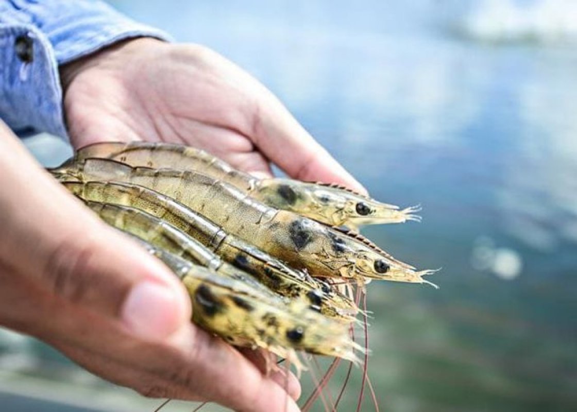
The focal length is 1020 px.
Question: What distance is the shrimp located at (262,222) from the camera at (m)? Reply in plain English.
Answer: The estimated depth of the shrimp located at (262,222) from the camera is 0.389 meters.

